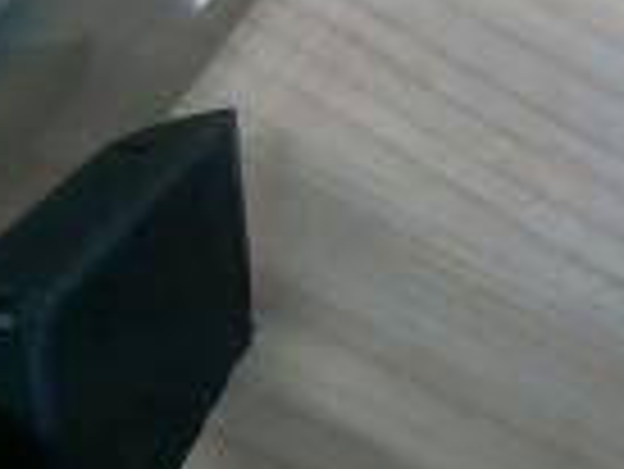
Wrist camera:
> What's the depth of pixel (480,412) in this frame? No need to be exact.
Approximately 10 cm
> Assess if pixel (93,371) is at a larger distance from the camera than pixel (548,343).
No
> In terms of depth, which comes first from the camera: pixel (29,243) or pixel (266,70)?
Pixel (29,243)
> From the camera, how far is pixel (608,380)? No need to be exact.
Approximately 10 cm
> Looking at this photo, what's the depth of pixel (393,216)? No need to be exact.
Approximately 11 cm
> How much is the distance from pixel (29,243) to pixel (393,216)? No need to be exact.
Approximately 4 cm
